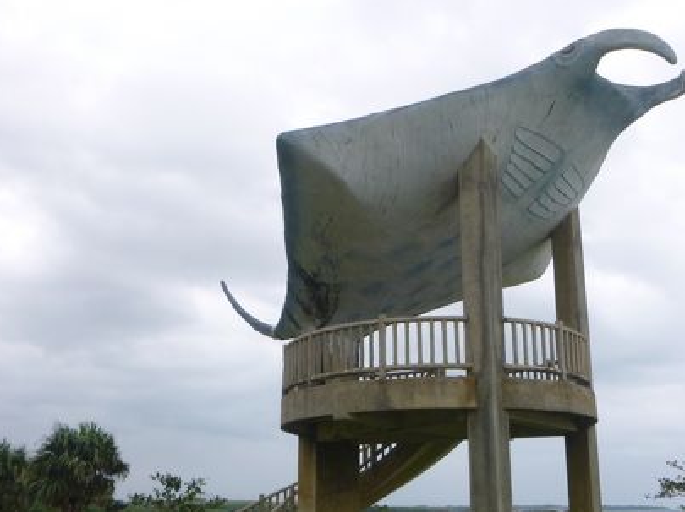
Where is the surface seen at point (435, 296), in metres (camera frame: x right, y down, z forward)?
(2.18, 0.95, 19.98)

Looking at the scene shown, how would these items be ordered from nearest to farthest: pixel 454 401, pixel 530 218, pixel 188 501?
pixel 454 401
pixel 530 218
pixel 188 501

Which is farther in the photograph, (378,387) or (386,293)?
(386,293)

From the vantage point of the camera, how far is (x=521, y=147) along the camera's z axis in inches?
646

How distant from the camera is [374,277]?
18.5 metres

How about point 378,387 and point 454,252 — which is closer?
point 378,387

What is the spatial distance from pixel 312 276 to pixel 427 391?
4954mm

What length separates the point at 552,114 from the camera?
648 inches

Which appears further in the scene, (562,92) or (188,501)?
(188,501)

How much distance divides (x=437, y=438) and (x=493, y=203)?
626 cm

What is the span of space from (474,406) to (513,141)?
17.1 ft

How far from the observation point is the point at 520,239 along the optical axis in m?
18.2

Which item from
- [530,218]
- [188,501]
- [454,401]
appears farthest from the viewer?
[188,501]

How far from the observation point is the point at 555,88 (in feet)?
53.4

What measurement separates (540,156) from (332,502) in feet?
28.6

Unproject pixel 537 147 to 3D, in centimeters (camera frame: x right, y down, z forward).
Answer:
(379, -211, 1661)

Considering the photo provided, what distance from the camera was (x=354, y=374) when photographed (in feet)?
51.1

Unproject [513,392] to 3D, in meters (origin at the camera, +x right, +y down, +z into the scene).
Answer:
(2.94, 2.36, 14.56)

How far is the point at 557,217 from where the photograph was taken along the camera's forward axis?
1842cm

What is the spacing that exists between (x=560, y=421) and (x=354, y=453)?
512 centimetres

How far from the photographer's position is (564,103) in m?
16.5

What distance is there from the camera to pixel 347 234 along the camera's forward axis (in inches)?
661

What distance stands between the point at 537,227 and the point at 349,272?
4128mm
